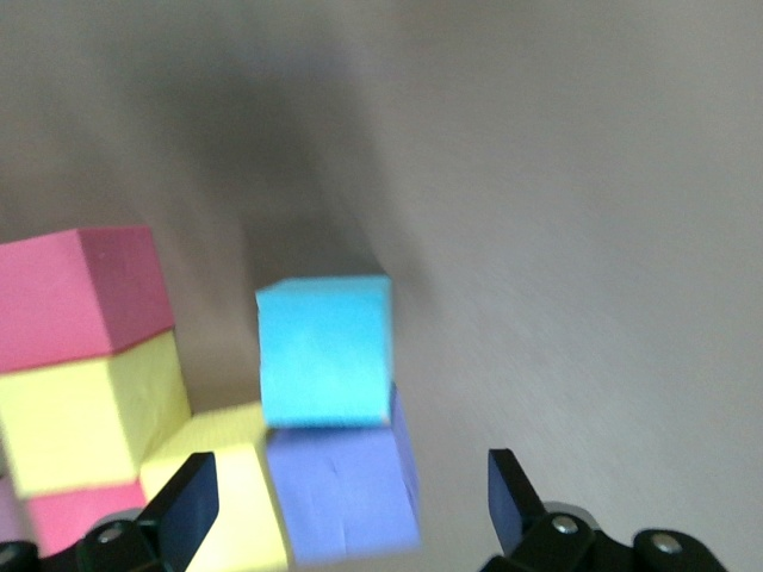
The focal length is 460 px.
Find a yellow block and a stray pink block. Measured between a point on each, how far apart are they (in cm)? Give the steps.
Yellow block: at (84, 422), depth ~ 20.7 cm
Stray pink block: at (84, 292), depth ~ 20.4 cm
Difference across the image ~ 5.9 cm
Depth difference = 20.7 - 20.4 = 0.3 cm
Distance = sqrt(difference across the image**2 + depth difference**2) = sqrt(5.9**2 + 0.3**2) = 5.9 cm
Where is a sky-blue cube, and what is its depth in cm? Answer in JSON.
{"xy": [324, 327], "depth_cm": 19.4}
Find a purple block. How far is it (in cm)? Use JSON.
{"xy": [346, 483], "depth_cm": 21.6}
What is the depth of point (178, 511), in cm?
12.0
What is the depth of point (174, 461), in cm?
21.6
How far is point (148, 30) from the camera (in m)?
0.246
